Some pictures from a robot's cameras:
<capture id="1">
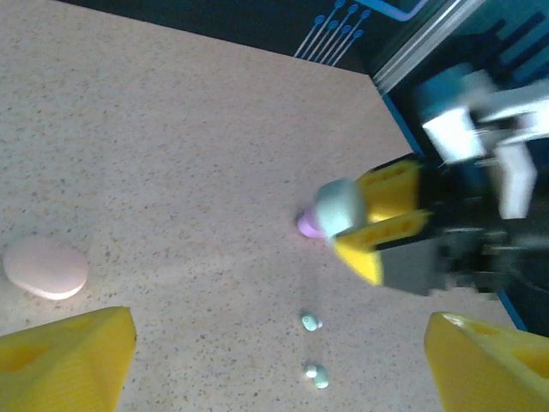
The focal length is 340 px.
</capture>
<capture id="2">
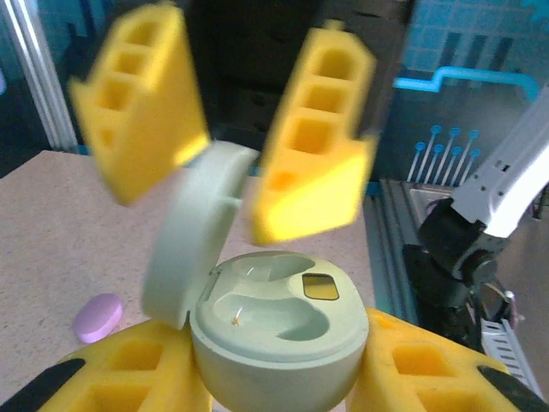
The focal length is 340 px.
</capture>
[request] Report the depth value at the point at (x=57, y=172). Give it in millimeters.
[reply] ~670mm.
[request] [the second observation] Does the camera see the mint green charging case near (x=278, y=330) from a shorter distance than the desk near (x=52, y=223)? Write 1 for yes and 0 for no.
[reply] 1
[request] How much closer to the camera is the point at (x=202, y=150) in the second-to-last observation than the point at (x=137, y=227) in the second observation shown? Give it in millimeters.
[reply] 127mm.
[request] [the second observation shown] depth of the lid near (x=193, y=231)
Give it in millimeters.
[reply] ~66mm.
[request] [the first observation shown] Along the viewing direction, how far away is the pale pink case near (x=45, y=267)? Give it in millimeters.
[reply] ~255mm.
